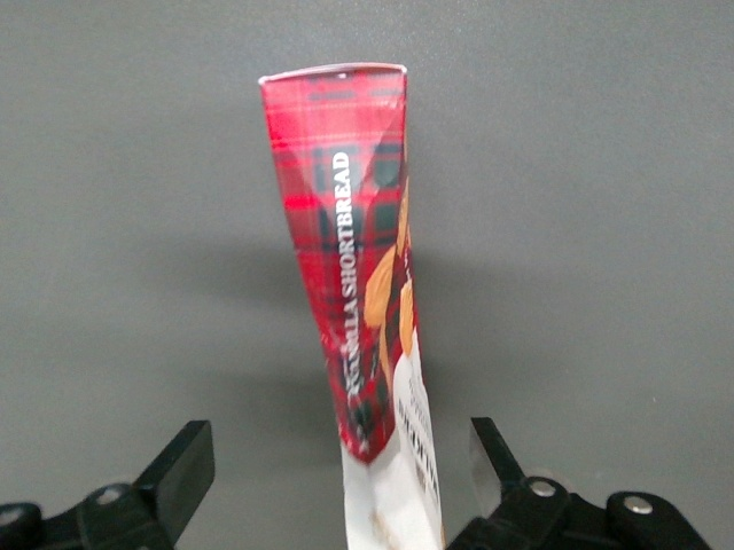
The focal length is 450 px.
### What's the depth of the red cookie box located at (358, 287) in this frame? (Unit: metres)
0.140

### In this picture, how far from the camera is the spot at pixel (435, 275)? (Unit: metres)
0.255

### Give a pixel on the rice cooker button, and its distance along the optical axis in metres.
not found

